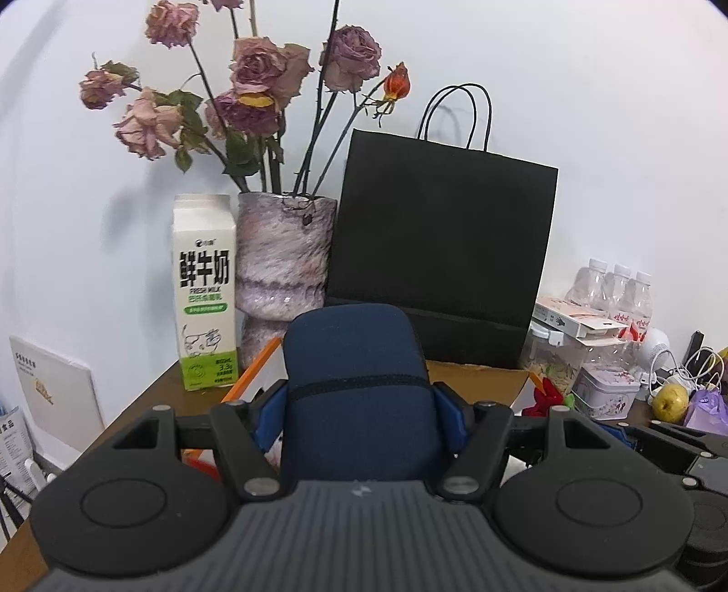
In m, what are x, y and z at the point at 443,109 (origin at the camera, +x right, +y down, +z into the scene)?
(0.119, -0.286, 0.432)

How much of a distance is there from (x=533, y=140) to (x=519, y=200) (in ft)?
0.576

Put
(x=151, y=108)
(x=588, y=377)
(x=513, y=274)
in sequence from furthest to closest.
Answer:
(x=588, y=377)
(x=513, y=274)
(x=151, y=108)

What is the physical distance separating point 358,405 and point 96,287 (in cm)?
67.7

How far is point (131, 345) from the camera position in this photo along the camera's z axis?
1.851 ft

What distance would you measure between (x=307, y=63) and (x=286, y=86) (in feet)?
0.101

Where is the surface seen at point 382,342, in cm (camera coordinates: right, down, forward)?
(0.9, 1.8, 15.6)

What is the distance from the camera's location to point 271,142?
0.325 meters

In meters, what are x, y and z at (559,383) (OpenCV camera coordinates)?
(0.282, 0.114, 0.418)

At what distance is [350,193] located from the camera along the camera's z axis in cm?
37.3

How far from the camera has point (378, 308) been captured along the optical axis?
0.178 meters

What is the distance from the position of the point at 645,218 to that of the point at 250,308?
2.208 ft

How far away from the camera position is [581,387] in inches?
17.30

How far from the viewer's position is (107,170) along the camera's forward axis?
1.539 feet

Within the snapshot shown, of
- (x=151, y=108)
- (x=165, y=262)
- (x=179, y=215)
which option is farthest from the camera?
(x=165, y=262)

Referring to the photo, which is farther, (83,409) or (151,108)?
(83,409)

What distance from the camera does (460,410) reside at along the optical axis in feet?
0.367

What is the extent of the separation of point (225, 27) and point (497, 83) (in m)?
0.455

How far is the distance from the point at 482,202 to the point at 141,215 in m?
0.544

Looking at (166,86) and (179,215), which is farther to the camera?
(166,86)

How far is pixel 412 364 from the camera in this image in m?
0.147

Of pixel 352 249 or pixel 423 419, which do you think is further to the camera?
pixel 352 249

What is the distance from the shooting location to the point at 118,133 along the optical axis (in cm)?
23.2
